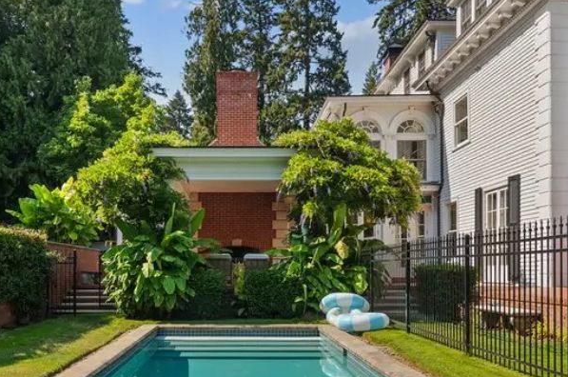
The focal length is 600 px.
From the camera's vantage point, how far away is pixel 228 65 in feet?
121

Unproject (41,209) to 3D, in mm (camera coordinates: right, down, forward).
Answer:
(-7834, 693, 18845)

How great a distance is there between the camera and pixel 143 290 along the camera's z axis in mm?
13212

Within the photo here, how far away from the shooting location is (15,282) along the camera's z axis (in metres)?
12.3

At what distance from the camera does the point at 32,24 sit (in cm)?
2890

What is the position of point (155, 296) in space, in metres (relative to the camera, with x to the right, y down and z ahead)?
(-2.88, 2.42, 13.13)

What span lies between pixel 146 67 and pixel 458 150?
26.2 metres

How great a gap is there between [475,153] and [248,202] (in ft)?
22.5

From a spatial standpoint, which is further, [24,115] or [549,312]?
[24,115]

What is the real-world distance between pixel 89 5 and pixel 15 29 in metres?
3.95

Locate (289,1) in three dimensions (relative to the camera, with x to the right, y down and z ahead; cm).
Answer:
(25, -1204, 4055)

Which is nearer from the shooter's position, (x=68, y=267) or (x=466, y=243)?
(x=466, y=243)

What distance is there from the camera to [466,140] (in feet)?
59.1

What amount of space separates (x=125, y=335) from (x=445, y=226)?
1221 centimetres

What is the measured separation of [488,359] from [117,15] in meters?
31.4

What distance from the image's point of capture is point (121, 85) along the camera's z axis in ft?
104

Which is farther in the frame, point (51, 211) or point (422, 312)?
point (51, 211)

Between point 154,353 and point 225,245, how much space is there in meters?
8.18

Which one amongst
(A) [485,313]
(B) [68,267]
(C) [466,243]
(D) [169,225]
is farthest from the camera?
(B) [68,267]

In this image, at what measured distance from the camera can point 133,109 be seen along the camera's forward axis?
2888 centimetres

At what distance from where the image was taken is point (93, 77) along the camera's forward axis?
30.0 meters

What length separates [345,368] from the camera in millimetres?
9801

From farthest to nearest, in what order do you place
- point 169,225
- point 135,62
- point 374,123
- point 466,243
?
point 135,62
point 374,123
point 169,225
point 466,243
